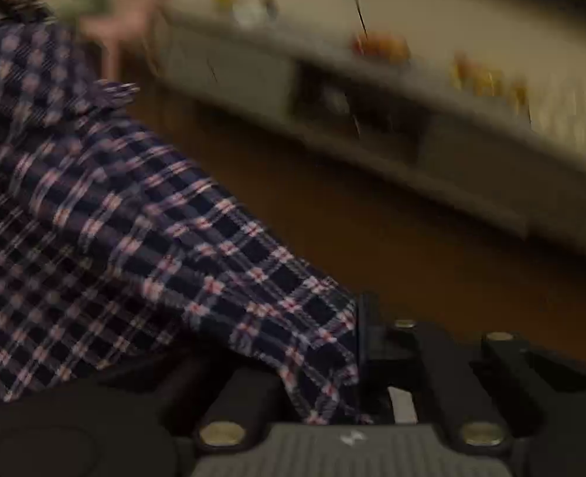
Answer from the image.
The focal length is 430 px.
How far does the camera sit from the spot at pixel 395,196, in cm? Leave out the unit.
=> 160.5
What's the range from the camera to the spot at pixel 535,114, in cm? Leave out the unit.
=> 135.6
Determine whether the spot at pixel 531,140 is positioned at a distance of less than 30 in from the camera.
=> No
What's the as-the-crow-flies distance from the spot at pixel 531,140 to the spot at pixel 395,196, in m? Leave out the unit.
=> 0.561
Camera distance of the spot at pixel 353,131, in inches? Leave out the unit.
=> 60.2
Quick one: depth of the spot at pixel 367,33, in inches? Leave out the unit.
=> 61.9
